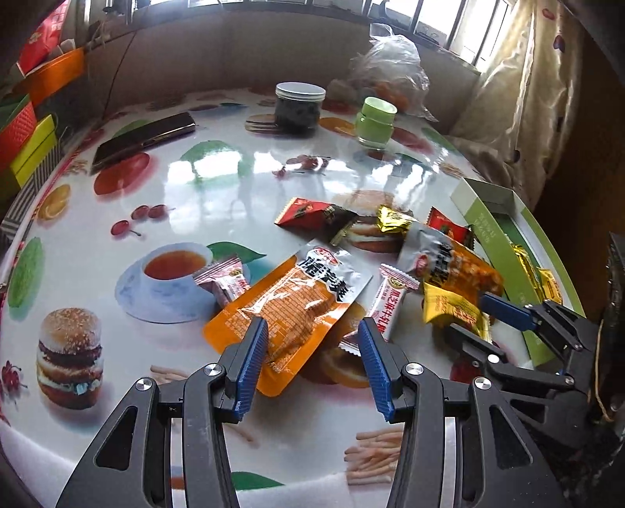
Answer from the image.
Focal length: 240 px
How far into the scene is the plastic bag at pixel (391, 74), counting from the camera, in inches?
13.8
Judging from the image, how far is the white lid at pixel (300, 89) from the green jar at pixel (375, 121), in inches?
4.4
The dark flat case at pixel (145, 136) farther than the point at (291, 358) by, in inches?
4.7
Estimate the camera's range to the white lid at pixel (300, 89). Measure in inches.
10.5
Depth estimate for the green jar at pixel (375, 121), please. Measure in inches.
10.8
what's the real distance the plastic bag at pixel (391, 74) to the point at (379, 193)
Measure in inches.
13.0
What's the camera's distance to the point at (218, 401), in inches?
2.5
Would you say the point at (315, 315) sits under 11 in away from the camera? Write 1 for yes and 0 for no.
1
